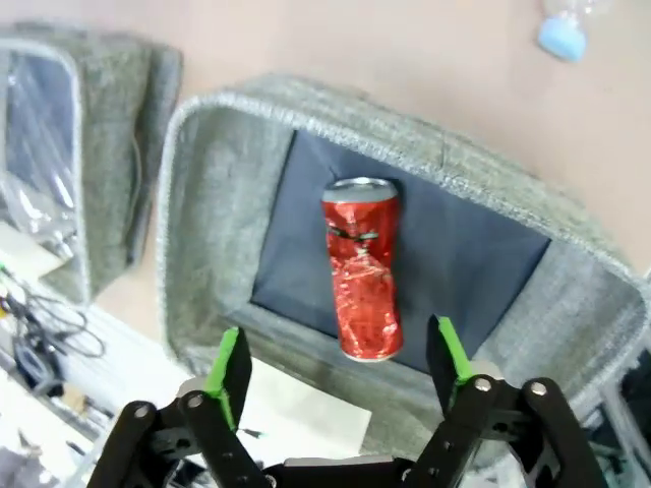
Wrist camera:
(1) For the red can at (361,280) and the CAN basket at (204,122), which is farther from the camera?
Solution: The red can sits farther back.
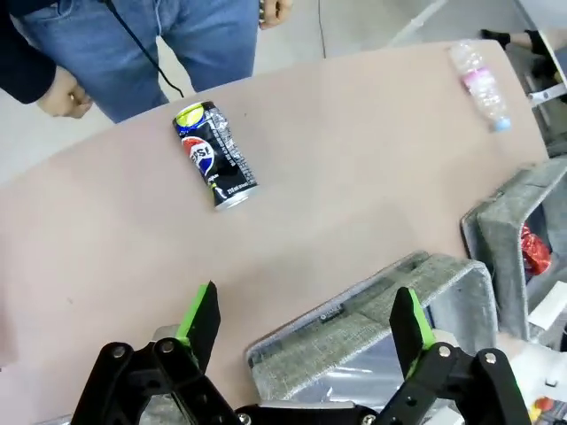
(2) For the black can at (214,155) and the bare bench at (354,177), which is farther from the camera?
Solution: The bare bench sits farther back.
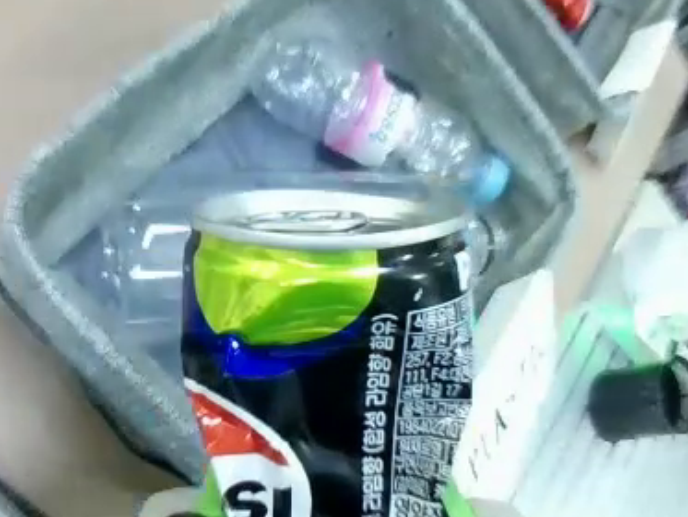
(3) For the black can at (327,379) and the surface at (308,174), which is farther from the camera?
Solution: The surface at (308,174) sits farther back.
